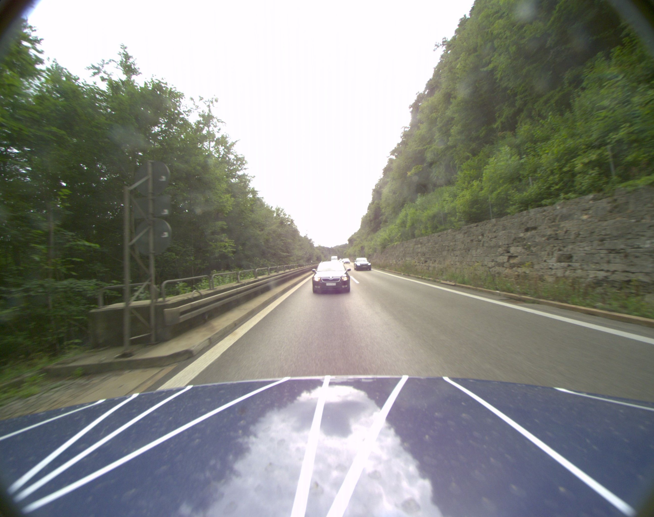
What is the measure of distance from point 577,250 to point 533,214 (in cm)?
240

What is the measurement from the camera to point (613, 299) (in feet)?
17.4

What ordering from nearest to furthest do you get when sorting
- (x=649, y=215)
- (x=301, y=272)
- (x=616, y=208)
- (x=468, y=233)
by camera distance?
(x=649, y=215) → (x=616, y=208) → (x=468, y=233) → (x=301, y=272)

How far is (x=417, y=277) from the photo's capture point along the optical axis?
1671 centimetres

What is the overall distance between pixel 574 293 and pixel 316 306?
25.1ft

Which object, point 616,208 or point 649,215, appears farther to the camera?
point 616,208

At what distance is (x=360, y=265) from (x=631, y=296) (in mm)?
25249

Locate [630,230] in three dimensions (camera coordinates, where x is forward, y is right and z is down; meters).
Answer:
(5.83, 7.66, -0.78)

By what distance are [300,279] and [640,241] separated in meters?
15.6

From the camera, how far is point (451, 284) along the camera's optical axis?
39.2 ft

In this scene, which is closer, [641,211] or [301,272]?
[641,211]

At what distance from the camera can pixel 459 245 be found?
13733mm

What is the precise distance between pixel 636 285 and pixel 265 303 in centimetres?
1008

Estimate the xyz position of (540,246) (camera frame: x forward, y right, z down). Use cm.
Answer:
(825, 763, -52)

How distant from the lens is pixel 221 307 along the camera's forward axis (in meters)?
6.07

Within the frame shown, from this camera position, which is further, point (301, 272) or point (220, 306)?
point (301, 272)

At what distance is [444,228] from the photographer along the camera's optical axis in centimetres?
1698

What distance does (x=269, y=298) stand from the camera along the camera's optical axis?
9.43 m

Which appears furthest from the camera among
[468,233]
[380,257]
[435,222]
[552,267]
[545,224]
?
[380,257]

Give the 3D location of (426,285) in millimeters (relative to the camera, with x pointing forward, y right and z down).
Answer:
(13100, 5598, 1367)

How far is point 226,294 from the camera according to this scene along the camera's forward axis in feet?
21.9

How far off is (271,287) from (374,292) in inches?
201

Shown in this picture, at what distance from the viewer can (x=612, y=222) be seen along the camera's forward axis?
6261mm
